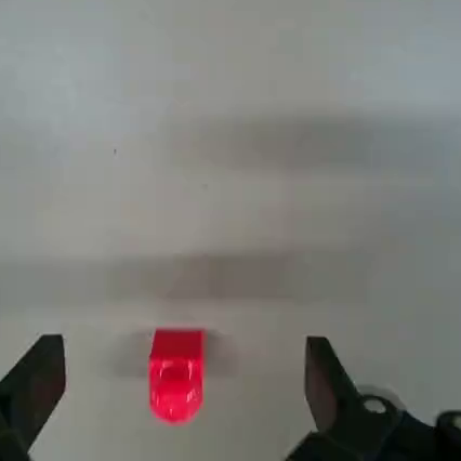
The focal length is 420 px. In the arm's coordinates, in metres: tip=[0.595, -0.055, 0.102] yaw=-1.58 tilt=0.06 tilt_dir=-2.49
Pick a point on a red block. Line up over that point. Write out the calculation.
Red block: at (175, 368)
Going straight down, the gripper lands at: (192, 258)
Error right in the image ~ -0.010 m
Error up in the image ~ -0.056 m
Image right, in the arm's axes = (cos(yaw), sin(yaw)) = (cos(-1.58), sin(-1.58)) = (-0.009, -1.000)
Image up, in the arm's axes = (-sin(yaw), cos(yaw)) = (1.000, -0.009)
Move = error right * image right + error up * image up = -0.010 * (-0.009, -1.000) + (-0.056) * (1.000, -0.009) = (-0.056, 0.011) m
Goal = tip + move = (0.595, -0.055) + (-0.056, 0.011) = (0.539, -0.044) m
Distance to move = sqrt((-0.056)**2 + 0.011**2) = 0.057 m
Lined up before moving (within 0.02 m)? 0.057 >= 0.02, so no
